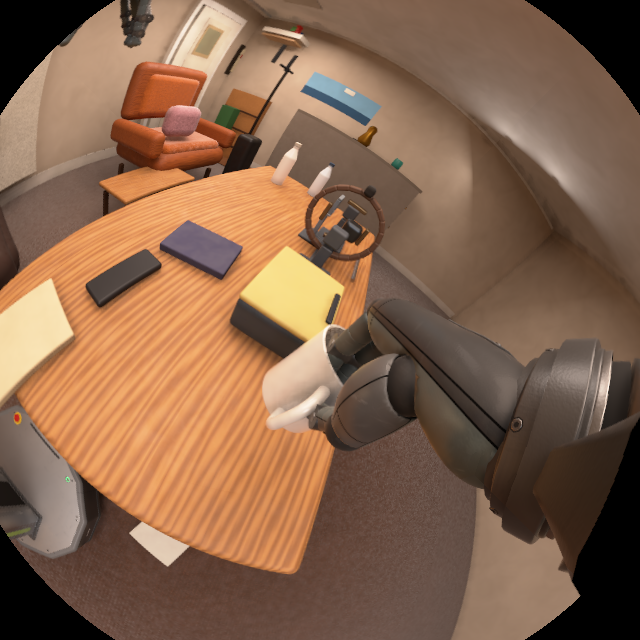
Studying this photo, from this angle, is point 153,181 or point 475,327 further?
point 475,327

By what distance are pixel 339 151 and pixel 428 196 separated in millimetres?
1445

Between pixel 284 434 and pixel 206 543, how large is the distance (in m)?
0.237

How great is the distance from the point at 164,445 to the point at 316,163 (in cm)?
289.7

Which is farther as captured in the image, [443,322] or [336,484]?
[336,484]

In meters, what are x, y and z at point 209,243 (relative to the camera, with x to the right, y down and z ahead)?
(-0.271, -0.188, 0.496)

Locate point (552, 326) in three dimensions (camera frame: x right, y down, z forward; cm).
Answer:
(289.9, 8.1, 180.0)

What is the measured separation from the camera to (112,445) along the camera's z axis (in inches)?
7.67

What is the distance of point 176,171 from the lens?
1340 mm

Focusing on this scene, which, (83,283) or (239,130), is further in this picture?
(239,130)

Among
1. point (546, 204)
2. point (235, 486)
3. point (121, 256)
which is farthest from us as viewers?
point (546, 204)

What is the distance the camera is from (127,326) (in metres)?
0.304

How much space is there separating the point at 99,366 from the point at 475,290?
4403 mm

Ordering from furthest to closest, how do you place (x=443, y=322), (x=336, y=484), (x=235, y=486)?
1. (x=336, y=484)
2. (x=235, y=486)
3. (x=443, y=322)

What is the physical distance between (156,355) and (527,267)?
435.9cm

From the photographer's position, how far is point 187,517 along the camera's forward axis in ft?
0.649

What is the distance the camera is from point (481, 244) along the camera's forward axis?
111.74 inches

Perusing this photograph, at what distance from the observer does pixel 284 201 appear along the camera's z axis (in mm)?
911

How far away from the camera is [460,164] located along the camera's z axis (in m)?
2.227

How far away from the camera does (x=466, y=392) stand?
55 mm

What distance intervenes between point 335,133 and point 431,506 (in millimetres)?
3772

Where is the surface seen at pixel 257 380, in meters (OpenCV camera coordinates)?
(-0.115, 0.111, 0.400)

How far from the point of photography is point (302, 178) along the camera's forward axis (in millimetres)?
2448
